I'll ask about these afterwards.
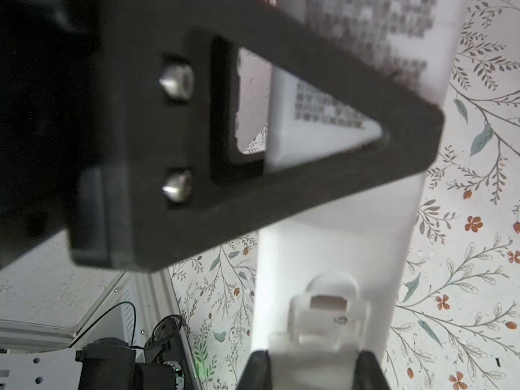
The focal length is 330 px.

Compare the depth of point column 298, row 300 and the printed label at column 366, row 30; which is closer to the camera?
the printed label at column 366, row 30

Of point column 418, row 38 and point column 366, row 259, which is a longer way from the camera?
point column 366, row 259

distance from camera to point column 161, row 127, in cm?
7 cm

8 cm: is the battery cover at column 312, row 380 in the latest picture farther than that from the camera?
yes

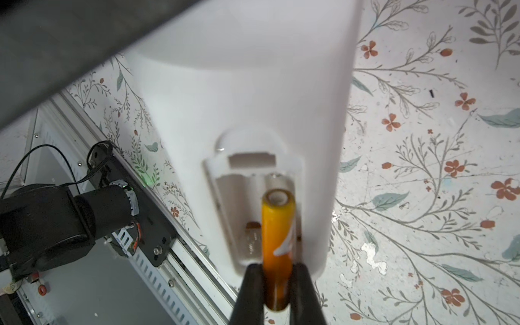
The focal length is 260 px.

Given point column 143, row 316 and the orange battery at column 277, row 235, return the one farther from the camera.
point column 143, row 316

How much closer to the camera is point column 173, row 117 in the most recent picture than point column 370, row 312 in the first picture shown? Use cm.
4 cm

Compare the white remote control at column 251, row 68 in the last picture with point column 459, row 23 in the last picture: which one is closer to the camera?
the white remote control at column 251, row 68 in the last picture

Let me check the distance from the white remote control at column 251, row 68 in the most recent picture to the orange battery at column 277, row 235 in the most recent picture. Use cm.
5 cm

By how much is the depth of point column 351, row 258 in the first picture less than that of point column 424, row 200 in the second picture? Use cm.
12 cm

